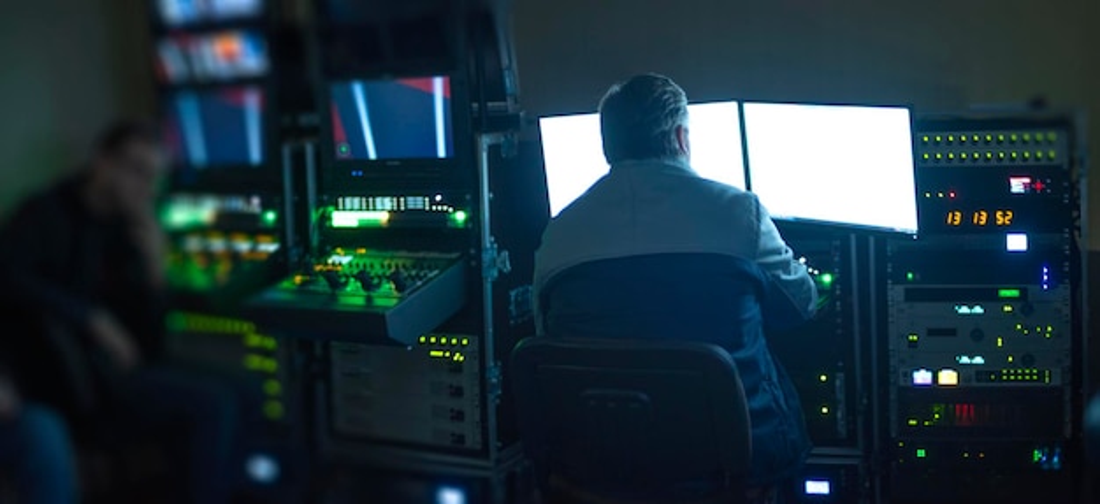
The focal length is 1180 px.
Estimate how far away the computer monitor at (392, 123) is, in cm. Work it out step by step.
Edges: (330, 117), (451, 118)
Actual size ≈ 23.2 cm
Apparent size = √((451 − 330)² + (118 − 117)²) = 121 px
Distance from the camera = focal length × actual size ÷ apparent size = 1180 × 23.2 ÷ 121 = 226.2 cm
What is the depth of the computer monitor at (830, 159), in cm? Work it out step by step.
Edges: (748, 169), (914, 170)
Actual size ≈ 31.4 cm
Apparent size = √((914 − 748)² + (170 − 169)²) = 166 px
Distance from the camera = focal length × actual size ÷ apparent size = 1180 × 31.4 ÷ 166 = 223.2 cm
